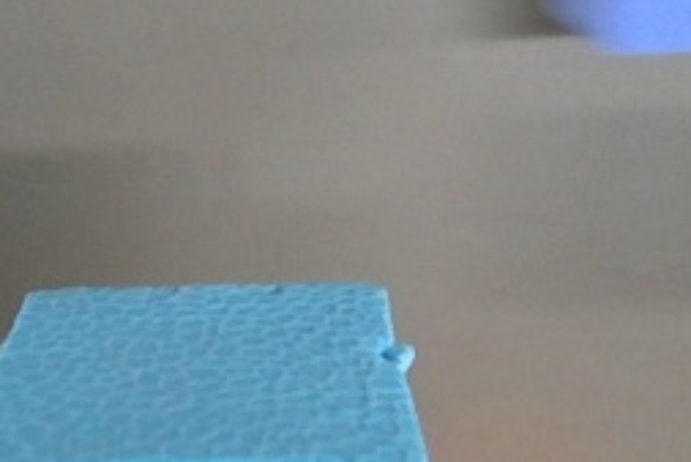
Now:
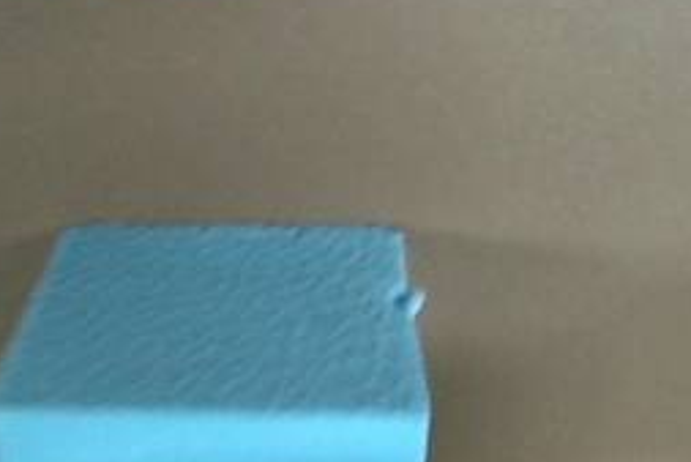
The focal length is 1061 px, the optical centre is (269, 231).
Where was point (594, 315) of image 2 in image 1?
out of view
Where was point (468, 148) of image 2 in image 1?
out of view
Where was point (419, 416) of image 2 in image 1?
moved
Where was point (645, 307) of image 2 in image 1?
out of view
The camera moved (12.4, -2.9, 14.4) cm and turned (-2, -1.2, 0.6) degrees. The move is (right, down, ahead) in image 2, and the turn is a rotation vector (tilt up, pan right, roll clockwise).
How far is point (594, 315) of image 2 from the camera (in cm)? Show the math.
Match in image 1: out of view, so can't triangulate
Depth ≈ 19.8 cm
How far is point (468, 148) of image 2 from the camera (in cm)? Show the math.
Match in image 1: out of view, so can't triangulate
Depth ≈ 18.5 cm
